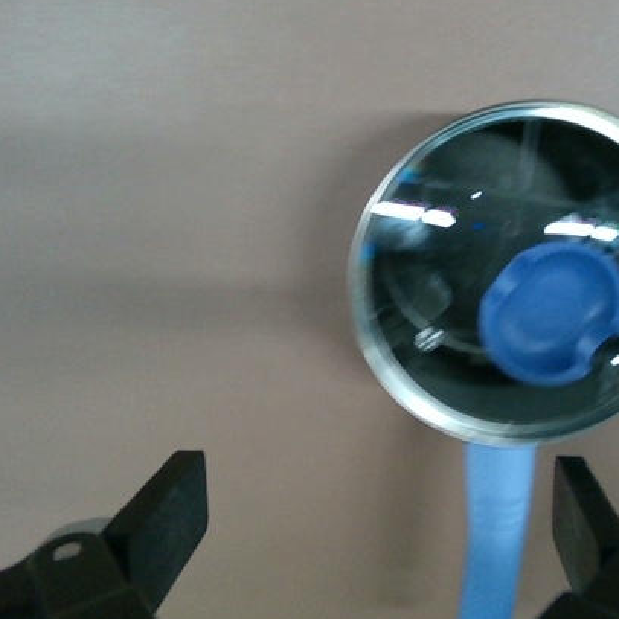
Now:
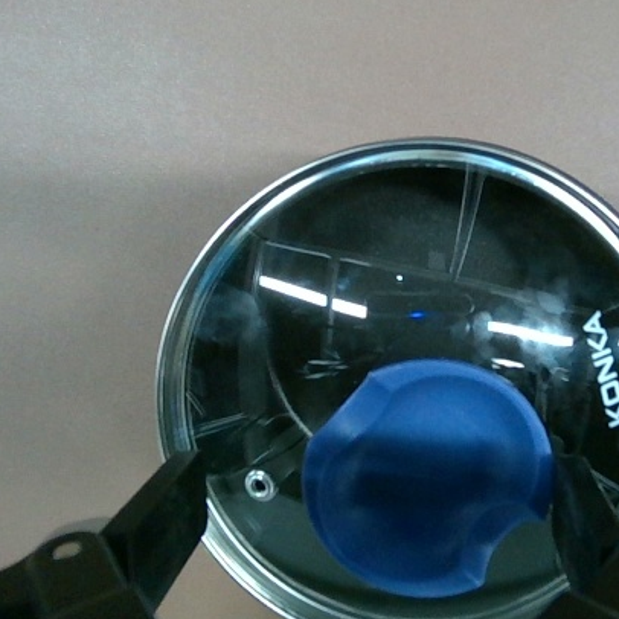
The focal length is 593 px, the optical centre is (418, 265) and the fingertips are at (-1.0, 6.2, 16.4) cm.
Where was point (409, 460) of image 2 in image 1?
[547, 302]
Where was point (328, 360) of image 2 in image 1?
[463, 255]
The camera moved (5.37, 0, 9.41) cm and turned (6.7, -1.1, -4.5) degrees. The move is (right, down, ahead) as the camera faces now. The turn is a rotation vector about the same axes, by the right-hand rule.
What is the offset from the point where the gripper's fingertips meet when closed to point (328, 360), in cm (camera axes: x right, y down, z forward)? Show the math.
Same point in image 1: (463, 255)
Lens distortion: small
With the camera's turn undone = (463, 255) rotated by (-6.7, 1.1, 4.5) degrees = (473, 329)
Parallax in x = 473 - 328 = 145 px
Pixels from centre = 473 - 418 = 55 px
Depth = (focal length · move right - pixels from centre · move ahead) / parallax = (593 · 5.37 - 55 · 9.41) / 145 = (3184.41 - 517.55) / 145 = 2666.86 / 145 = 18.4 cm
Right of the camera = (x - centre x) · depth / focal length = (328 - 418) · 18.4 / 593 = -2.8 cm
Down from the camera = (y - centre y) · depth / focal length = (360 - 265) · 18.4 / 593 = 2.9 cm
From the fingertips = (right, down, depth) - fingertips = (-2.8, 2.9, 18.4) - (-1.0, 6.2, 16.4) = (-1.8, -3.3, 2.0) cm
If I closed now, would that point be between the fingertips? no
